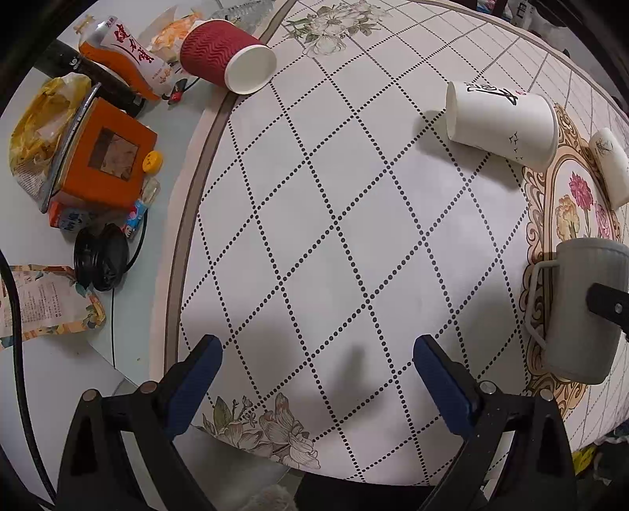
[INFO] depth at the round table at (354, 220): 176 mm
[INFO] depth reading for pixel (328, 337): 173 mm
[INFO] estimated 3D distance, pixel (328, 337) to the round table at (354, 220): 88 mm
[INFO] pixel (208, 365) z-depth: 92 mm
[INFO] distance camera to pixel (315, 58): 196 mm
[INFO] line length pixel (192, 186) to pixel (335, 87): 173 mm
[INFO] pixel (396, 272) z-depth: 167 mm
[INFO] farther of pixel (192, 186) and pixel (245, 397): pixel (192, 186)
